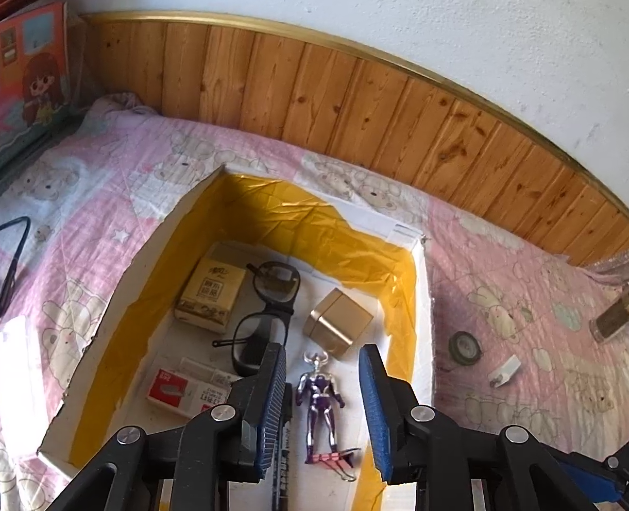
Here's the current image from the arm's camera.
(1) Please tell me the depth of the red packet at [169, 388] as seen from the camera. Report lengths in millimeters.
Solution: 243 mm.
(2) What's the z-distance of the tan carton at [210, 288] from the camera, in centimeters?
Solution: 31.3 cm.
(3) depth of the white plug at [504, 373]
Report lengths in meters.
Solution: 0.333 m.
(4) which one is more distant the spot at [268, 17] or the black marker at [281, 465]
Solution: The spot at [268, 17].
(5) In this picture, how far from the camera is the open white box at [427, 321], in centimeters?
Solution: 24.0 cm.
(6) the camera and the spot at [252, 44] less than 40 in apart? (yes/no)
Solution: Yes.
